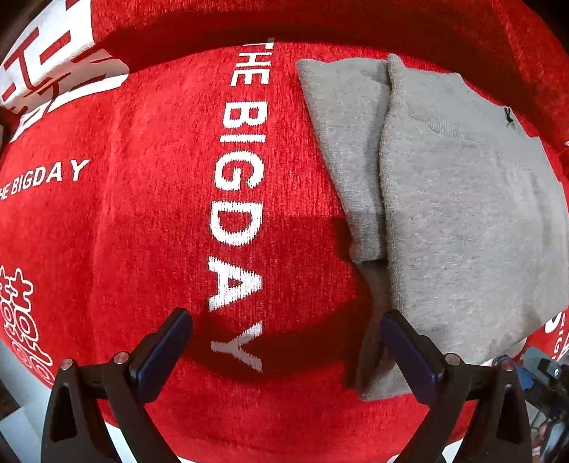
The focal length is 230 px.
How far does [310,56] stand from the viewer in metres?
0.15

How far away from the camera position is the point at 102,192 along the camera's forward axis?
136mm

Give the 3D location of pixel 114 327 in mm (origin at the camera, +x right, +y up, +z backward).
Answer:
(-130, -71, -123)

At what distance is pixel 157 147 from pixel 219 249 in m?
0.09

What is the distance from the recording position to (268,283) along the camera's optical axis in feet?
0.42

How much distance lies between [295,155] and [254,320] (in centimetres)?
10.4

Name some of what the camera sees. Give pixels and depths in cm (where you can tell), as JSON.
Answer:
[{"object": "red cloth", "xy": [137, 221], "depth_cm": 13.2}, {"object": "narrower folded strip", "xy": [342, 140], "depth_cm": 12.8}, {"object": "grey knit garment", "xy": [449, 199]}]

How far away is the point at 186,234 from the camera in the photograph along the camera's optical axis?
0.13 metres

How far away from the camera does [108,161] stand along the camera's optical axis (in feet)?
0.45

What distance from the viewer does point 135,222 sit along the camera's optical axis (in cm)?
13.2

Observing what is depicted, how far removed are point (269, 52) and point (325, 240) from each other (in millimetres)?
167

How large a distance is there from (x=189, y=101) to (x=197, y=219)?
0.317ft

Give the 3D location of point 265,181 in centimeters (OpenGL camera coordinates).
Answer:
(-1.2, 3.1, -13.5)

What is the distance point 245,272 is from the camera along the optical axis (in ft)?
0.42

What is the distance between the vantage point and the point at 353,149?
0.13 meters
